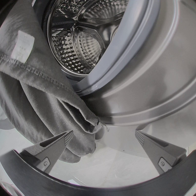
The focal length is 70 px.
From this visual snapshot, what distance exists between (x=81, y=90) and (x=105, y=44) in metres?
0.31

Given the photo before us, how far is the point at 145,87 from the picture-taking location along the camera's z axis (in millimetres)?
56

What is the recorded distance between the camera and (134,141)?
12.6cm

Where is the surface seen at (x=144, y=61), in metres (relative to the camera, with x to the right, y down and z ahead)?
(0.040, -0.032, 0.045)

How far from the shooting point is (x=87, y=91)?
0.10 metres

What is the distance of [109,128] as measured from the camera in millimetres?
138

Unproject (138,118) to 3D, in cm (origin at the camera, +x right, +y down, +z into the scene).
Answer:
(5.7, 3.0, 8.0)

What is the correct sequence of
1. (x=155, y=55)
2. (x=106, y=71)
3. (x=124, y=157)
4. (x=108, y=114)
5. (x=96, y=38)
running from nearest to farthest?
(x=155, y=55)
(x=106, y=71)
(x=108, y=114)
(x=124, y=157)
(x=96, y=38)

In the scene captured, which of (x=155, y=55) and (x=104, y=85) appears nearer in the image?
(x=155, y=55)

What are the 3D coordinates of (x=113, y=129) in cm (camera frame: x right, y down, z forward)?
(3.3, 6.7, 13.2)

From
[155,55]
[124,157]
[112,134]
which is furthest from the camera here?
[124,157]

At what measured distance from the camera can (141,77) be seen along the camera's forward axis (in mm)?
53

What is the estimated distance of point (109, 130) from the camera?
147 millimetres

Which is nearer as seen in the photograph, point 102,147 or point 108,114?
point 108,114

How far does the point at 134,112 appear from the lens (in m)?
0.08

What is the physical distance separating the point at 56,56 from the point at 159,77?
31.3 centimetres

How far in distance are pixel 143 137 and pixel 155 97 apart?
0.06 meters

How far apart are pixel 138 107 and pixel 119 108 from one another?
26 millimetres

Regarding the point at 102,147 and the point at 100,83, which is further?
the point at 102,147

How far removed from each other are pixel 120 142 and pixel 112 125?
10.0 centimetres

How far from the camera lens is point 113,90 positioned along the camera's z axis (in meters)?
0.08

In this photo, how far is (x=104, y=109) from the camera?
0.11m

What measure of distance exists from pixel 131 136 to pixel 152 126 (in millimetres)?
61
